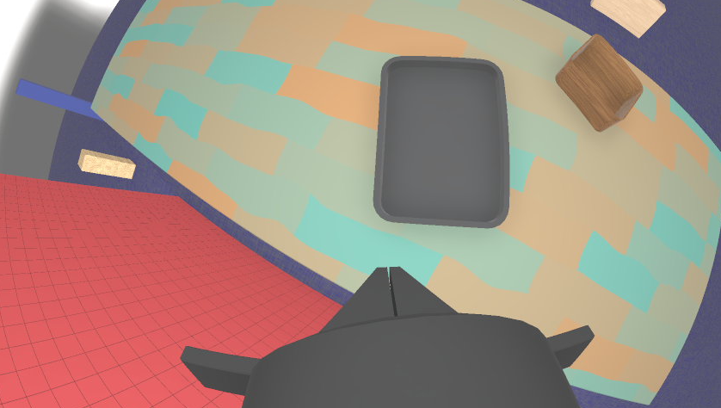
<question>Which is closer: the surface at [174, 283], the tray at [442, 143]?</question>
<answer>the tray at [442, 143]</answer>
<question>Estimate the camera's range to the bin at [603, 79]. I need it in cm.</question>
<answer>about 26.1cm</answer>
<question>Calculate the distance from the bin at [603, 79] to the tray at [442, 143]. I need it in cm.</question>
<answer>about 29.1cm</answer>
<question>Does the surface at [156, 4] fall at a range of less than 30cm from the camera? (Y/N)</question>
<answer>N</answer>
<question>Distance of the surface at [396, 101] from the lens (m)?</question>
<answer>about 0.330m</answer>
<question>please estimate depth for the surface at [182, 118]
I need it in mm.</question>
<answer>about 423mm</answer>
